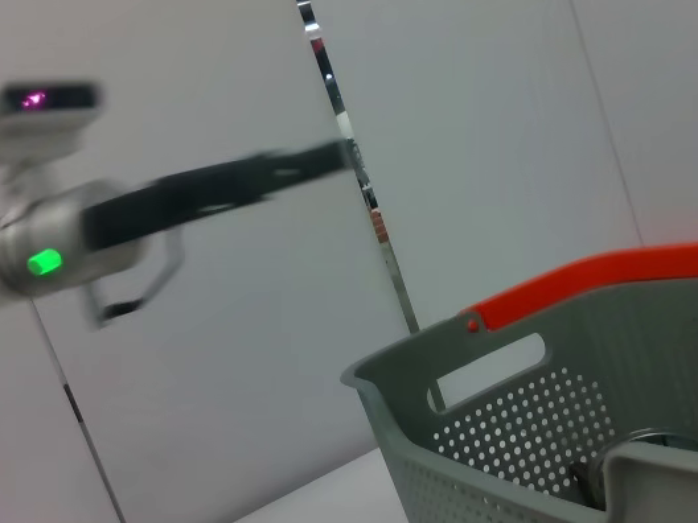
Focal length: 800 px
Now determine: pixel (319, 383) or pixel (425, 49), which is farther from the camera?
Pixel (319, 383)

Now determine: pixel (321, 392) or pixel (447, 1), which is farther from the camera?
Pixel (321, 392)

Now determine: pixel (66, 498) or pixel (558, 328), which is farther from the camera?
Pixel (66, 498)

From pixel (447, 1), how far is pixel (558, 328)?
32.7 centimetres

Estimate depth: pixel (344, 362).
97.9 centimetres

Report the point-to-point distance between pixel (319, 383) and pixel (344, 362).
4.0 centimetres

